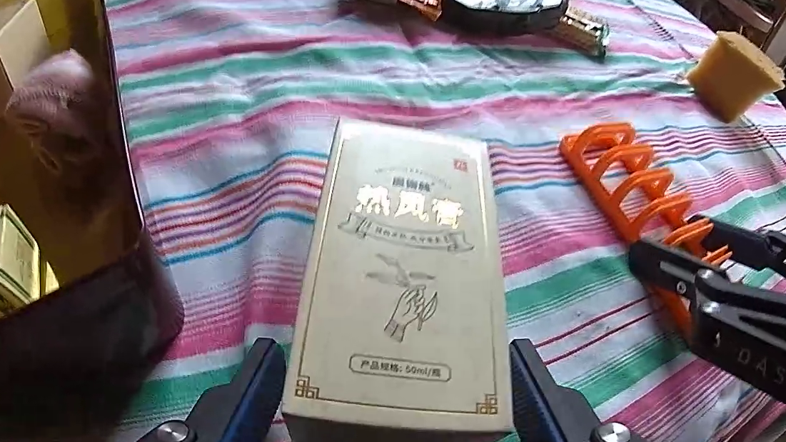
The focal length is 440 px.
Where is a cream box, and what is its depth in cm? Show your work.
Location: (402, 273)
Endpoints: (302, 282), (505, 302)
Size in the image = √((505 - 302)² + (302 - 282)²) = 204 px
Actual size ≈ 5.1 cm
Distance = focal length × actual size / size in the image = 440 × 5.1 / 204 = 11.0 cm
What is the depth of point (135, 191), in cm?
10.7
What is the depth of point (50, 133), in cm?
13.6
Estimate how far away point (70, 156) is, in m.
0.149
